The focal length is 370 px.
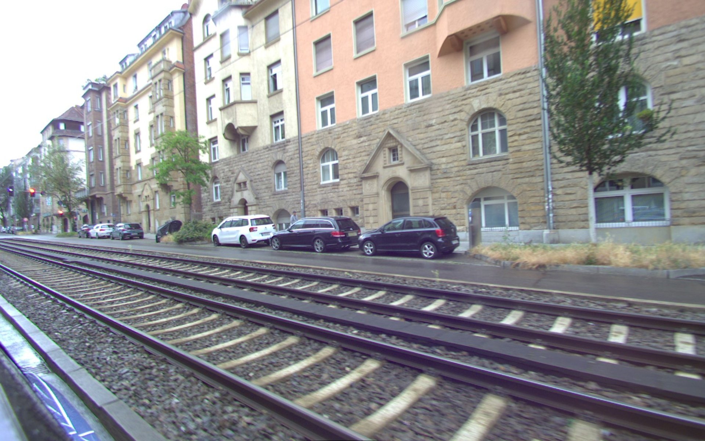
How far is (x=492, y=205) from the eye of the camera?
16.0 m

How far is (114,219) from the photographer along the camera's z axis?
46751 mm

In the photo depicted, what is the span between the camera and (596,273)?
29.6 ft

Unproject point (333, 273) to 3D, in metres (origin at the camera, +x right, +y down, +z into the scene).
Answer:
(-0.33, 1.33, 9.29)

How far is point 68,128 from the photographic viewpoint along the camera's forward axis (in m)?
66.1

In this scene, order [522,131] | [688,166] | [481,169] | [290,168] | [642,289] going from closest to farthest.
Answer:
[642,289]
[688,166]
[522,131]
[481,169]
[290,168]

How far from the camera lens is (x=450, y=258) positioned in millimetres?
12349

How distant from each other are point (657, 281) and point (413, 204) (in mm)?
10217

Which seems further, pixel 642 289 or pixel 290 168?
pixel 290 168

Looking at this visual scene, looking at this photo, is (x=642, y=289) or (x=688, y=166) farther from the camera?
(x=688, y=166)

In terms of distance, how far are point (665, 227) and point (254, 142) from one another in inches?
902

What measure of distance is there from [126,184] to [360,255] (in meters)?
38.0

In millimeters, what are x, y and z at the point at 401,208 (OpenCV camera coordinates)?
(2820, -539, 18980)

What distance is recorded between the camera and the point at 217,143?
96.6 ft

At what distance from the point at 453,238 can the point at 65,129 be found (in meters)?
77.7

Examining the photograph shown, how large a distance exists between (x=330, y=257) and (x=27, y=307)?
865 cm

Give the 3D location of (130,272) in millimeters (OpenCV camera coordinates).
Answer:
(-6378, 1523, 10775)

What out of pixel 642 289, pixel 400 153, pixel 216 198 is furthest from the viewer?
pixel 216 198

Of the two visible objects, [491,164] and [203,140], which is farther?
[203,140]

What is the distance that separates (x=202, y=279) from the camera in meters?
9.57

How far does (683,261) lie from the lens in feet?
26.9

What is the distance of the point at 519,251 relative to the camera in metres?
10.6

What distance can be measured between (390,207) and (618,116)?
10.6 metres
